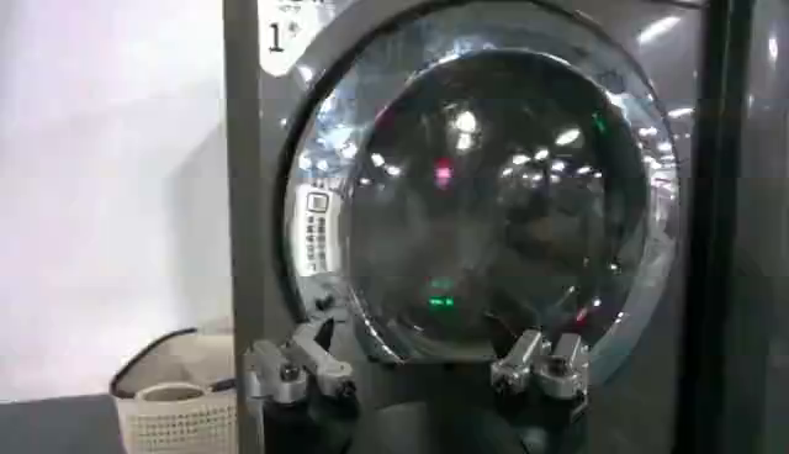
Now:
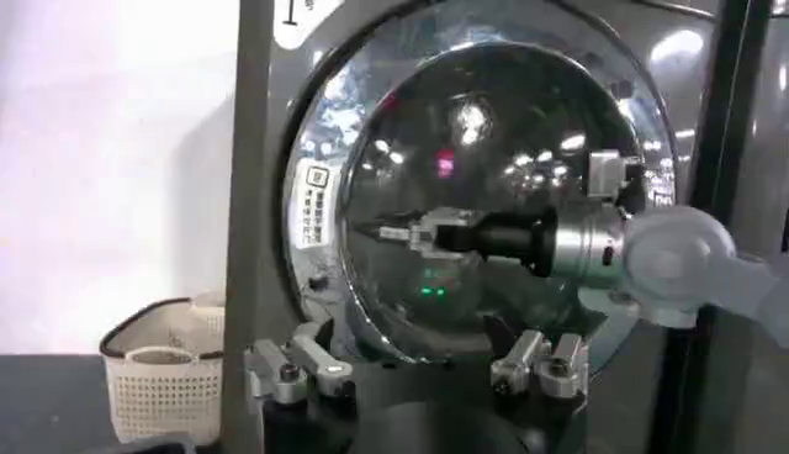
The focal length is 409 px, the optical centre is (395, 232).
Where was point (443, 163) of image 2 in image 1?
[440, 172]
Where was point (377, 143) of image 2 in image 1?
[374, 160]
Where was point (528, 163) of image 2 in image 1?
[525, 163]
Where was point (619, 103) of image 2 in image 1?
[610, 94]
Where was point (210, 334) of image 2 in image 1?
[220, 365]
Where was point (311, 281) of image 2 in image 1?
[318, 302]
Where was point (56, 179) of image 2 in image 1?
[51, 221]
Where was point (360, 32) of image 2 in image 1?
[347, 52]
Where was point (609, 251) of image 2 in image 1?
moved
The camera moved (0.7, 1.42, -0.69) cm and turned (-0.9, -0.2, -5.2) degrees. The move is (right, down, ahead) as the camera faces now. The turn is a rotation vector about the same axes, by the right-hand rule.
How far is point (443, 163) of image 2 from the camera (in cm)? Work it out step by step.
Same point in image 1: (440, 172)
Lens distortion: small
With the camera's turn undone = (440, 172) rotated by (0.9, 0.2, 5.2) degrees = (447, 170)
Disparity in y = 170 - 163 = 7 px, too small to triangulate
Depth by eye ≈ 54.4 cm
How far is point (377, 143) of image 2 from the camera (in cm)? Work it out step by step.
Same point in image 1: (374, 160)
Lens distortion: small
With the camera's turn undone = (374, 160) rotated by (0.9, 0.2, 5.2) degrees = (382, 152)
Disparity in y = 152 - 143 = 9 px, too small to triangulate
Depth by eye ≈ 51.8 cm
